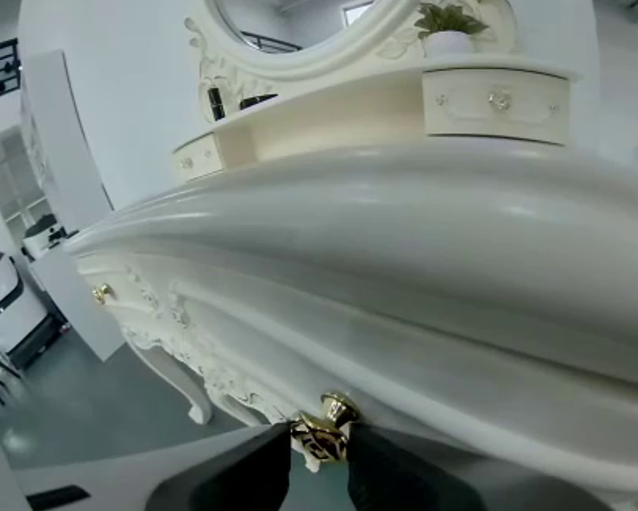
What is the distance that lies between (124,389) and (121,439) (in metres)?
0.31

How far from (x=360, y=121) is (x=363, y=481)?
0.46 meters

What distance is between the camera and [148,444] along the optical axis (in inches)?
24.19

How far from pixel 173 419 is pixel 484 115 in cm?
120.8

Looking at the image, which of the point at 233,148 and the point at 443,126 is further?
the point at 233,148

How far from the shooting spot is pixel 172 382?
601 millimetres

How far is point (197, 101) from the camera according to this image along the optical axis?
555mm

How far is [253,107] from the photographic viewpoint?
38.0 centimetres

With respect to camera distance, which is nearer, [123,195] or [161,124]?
[161,124]

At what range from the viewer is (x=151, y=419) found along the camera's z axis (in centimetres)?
71.9

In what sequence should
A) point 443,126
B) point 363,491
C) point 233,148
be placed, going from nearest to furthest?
point 363,491 → point 443,126 → point 233,148

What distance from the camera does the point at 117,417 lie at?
73.9cm

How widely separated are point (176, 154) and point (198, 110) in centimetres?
16.8

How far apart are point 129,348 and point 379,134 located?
1713mm

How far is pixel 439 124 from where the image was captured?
0.26 meters

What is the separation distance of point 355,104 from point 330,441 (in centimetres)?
41.5

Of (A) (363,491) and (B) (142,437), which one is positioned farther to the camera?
(B) (142,437)

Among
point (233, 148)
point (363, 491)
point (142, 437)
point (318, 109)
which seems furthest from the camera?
point (142, 437)

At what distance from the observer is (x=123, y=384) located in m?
0.92

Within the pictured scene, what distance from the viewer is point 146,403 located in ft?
2.61

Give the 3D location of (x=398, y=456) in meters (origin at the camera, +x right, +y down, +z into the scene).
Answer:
(0.027, 0.065, 0.058)

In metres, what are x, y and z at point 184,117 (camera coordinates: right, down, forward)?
(-0.376, -0.408, 0.604)

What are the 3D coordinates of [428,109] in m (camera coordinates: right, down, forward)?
(0.129, -0.182, 0.261)
